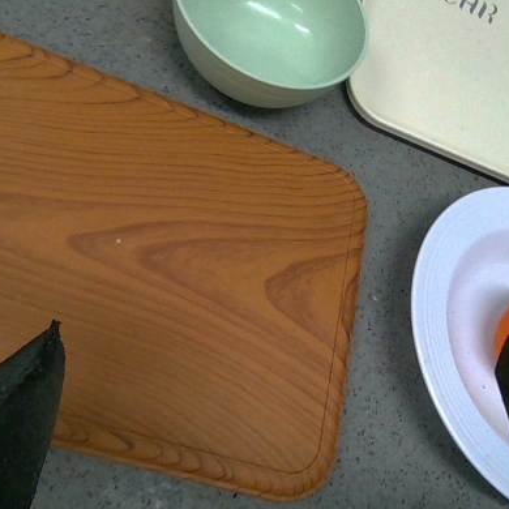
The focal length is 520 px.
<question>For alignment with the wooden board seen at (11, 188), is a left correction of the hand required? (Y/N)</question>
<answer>Y</answer>
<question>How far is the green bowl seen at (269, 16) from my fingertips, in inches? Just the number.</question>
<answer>13.8</answer>
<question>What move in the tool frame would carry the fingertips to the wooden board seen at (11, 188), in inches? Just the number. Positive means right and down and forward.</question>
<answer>-5.1, 1.7, 7.3</answer>
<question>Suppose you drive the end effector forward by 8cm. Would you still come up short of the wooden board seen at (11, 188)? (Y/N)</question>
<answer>Y</answer>
